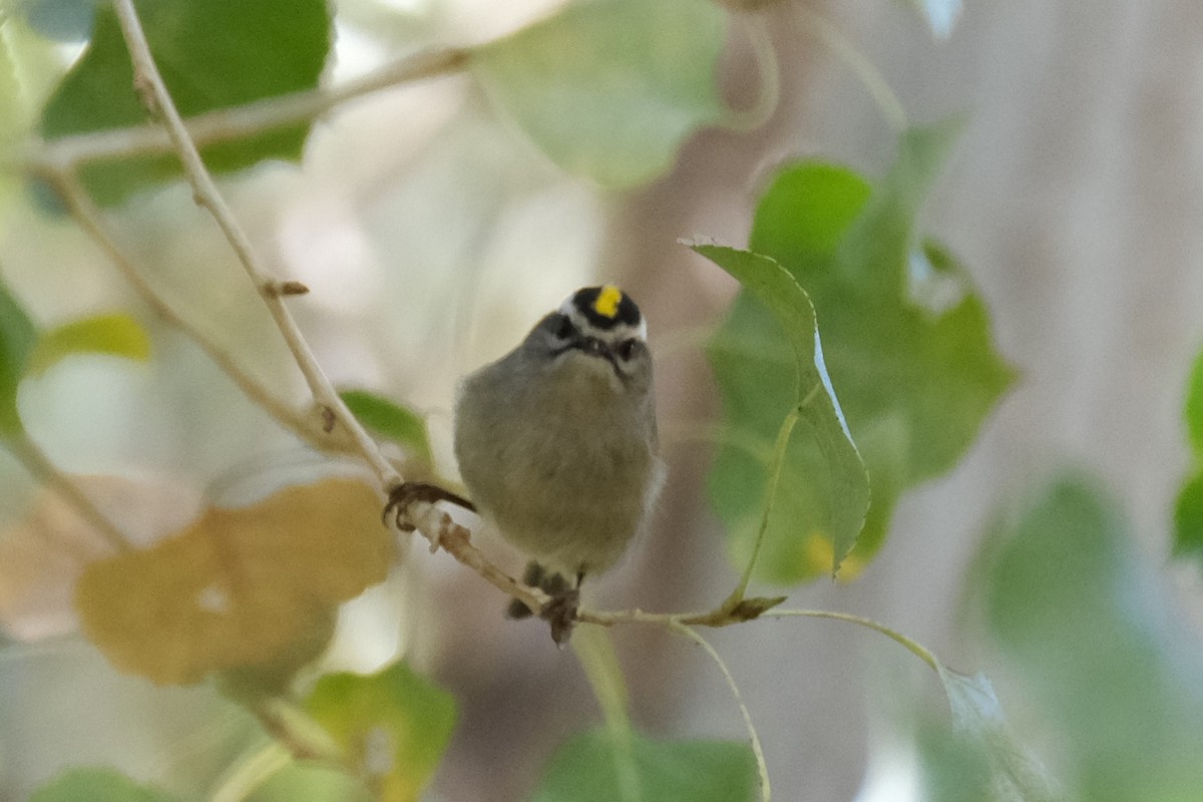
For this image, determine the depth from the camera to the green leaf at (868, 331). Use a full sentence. The green leaf at (868, 331) appears at a camera distance of 30 cm.
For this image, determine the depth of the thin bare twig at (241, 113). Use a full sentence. The thin bare twig at (241, 113) appears at a camera distance of 29 cm.
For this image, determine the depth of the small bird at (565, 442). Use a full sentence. The small bird at (565, 442) appears at a camera distance of 31 cm.
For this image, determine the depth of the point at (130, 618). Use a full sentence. The point at (130, 618) appears at a camera distance of 28 cm.
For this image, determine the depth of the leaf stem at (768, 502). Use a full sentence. The leaf stem at (768, 502) appears at a camera distance of 24 cm.
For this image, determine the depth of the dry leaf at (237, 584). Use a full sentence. The dry leaf at (237, 584) appears at a camera distance of 29 cm.
